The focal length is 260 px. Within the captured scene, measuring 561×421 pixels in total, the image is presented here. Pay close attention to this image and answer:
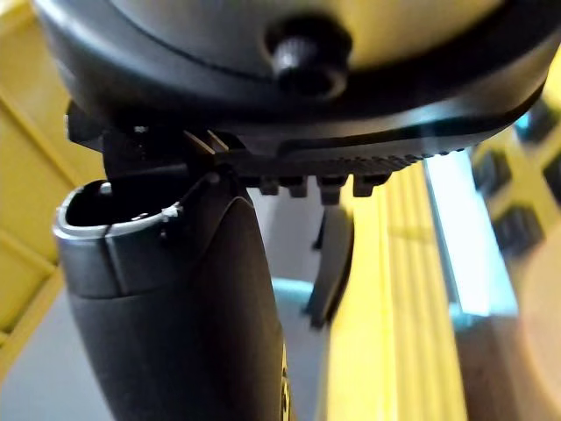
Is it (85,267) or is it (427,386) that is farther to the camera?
(427,386)

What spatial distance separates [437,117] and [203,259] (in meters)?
0.06

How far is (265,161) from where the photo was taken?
0.10 m

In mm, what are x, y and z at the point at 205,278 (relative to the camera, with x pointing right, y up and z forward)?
(-15, -12, 48)

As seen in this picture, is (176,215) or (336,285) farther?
(336,285)

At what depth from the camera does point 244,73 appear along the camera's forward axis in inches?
1.91

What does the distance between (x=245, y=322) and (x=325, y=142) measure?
0.05m

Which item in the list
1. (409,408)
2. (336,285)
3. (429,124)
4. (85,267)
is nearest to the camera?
(85,267)

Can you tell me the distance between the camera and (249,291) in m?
0.07

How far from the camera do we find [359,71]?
0.05 meters

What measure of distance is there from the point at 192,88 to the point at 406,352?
0.18m

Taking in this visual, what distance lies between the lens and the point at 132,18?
4.5cm

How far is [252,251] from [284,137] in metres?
0.03

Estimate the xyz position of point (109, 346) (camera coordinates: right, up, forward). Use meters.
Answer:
(-0.030, -0.023, 0.045)

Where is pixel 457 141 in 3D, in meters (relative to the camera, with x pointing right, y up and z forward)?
(0.044, 0.019, 0.068)

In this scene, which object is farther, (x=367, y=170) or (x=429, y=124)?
(x=367, y=170)

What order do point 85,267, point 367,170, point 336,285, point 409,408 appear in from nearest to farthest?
point 85,267 → point 367,170 → point 409,408 → point 336,285

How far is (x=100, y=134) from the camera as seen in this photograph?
6.7 cm

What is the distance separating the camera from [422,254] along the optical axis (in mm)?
196

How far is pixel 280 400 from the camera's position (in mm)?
82

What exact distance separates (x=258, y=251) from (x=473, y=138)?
0.208ft

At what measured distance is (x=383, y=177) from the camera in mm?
109

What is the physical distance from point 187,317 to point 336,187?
0.290 ft
